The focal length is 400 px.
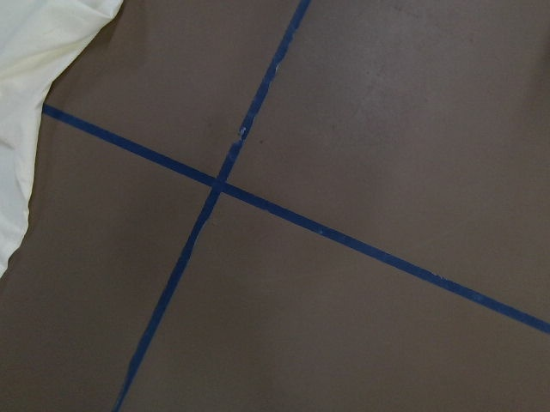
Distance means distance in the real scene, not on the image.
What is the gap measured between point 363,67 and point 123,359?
1.229 ft

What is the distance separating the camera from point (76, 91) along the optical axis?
0.400 meters

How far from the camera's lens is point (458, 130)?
40.3 cm

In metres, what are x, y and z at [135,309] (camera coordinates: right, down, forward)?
(-0.136, 0.102, 0.385)

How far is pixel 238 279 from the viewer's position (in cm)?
38.9

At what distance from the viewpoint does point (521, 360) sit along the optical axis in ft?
1.279

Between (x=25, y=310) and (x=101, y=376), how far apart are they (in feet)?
0.322

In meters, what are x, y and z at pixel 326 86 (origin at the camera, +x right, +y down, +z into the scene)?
(0.052, -0.121, 0.404)

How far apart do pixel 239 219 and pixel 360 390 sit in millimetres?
204

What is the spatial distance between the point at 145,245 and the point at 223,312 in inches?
3.97

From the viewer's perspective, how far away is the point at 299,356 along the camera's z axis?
0.386 m

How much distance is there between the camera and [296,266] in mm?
391

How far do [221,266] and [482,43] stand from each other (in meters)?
0.352

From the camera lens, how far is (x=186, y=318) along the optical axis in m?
0.386

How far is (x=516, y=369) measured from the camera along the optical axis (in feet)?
1.277

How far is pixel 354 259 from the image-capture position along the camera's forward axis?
393 millimetres

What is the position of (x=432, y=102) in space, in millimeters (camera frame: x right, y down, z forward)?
(159, -104, 404)
